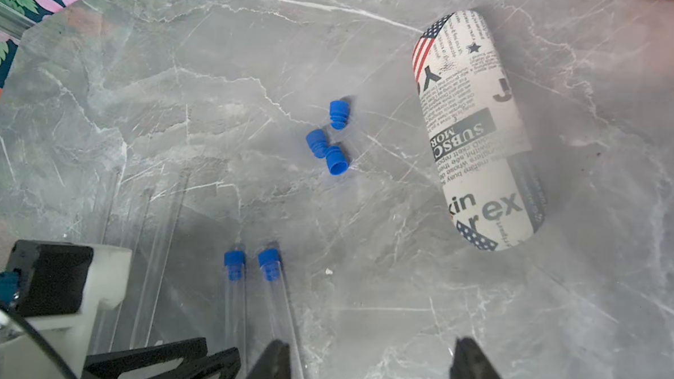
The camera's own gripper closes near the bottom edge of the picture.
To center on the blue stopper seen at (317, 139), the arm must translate left.
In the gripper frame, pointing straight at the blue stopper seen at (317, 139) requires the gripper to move down.
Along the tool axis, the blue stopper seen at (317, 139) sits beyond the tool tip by 8.7 inches.
